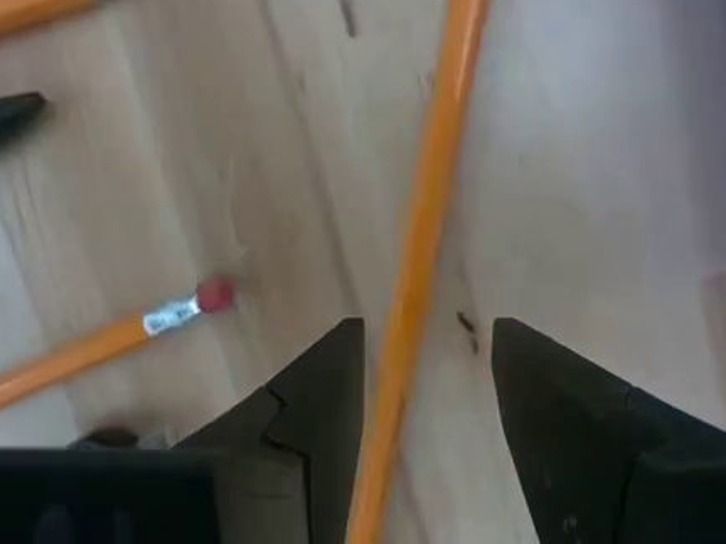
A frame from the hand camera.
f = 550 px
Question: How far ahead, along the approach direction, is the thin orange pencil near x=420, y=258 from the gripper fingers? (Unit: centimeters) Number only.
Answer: 1.7

